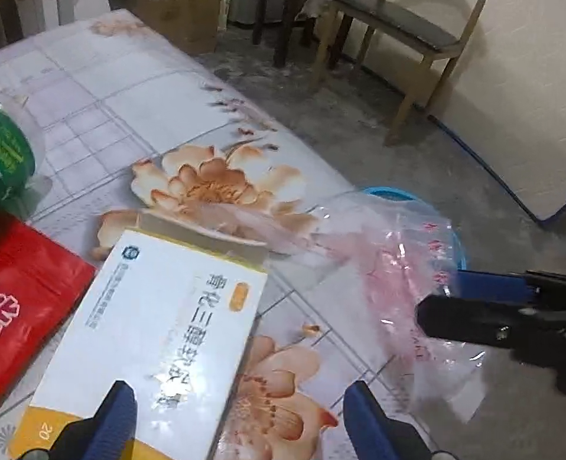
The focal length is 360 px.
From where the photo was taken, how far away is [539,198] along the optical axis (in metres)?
1.211

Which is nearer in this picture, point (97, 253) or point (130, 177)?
point (97, 253)

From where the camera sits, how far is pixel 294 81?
1354mm

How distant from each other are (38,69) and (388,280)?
0.386 meters

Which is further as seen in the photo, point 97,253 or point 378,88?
point 378,88

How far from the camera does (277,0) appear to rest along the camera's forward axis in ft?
4.614

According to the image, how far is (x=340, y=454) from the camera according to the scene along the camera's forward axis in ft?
0.462

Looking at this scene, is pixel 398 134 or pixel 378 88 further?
pixel 378 88

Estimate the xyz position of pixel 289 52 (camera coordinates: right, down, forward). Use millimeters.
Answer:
(54, -828, 1546)

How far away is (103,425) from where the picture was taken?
0.077 meters

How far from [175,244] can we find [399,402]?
13.4 cm

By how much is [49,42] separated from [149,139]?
0.275 m

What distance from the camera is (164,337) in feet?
0.417

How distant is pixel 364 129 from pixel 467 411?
118.7 centimetres

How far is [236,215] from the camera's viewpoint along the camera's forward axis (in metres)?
0.212

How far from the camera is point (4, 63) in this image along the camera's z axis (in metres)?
0.306

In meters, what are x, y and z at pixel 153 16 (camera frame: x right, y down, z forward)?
(-0.438, -0.827, 1.139)

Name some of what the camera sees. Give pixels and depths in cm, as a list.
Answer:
- flowered table (129, 97): 27.4 cm
- wooden chair (406, 26): 95.6 cm
